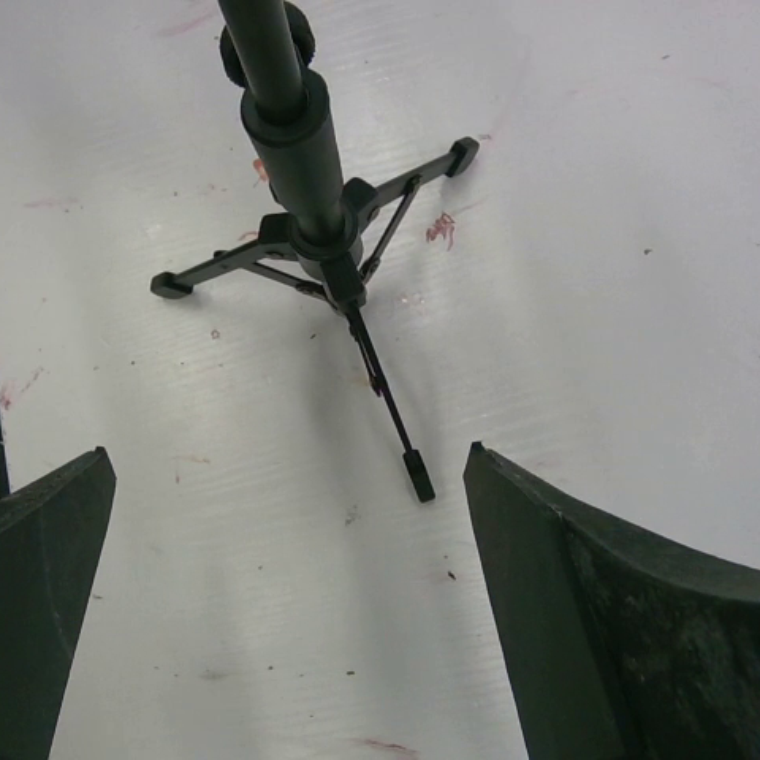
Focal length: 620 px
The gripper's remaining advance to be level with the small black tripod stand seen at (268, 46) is thirty-two millimetres.
